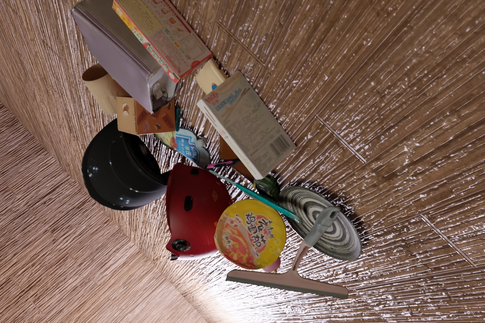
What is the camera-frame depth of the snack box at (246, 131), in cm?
65.2
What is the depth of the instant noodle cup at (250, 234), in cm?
85.2
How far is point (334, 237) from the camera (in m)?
0.74
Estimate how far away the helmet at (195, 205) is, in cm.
93.1
